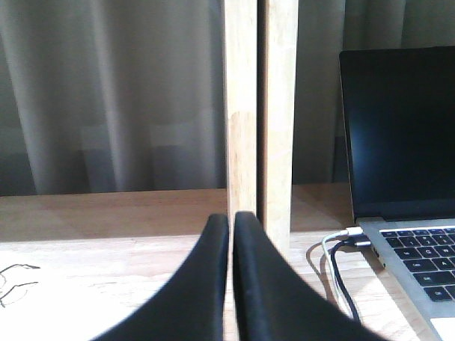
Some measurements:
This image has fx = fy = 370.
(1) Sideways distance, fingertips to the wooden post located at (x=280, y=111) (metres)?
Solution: right 0.032 m
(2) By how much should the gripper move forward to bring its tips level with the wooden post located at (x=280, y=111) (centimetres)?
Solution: roughly 12.3 cm
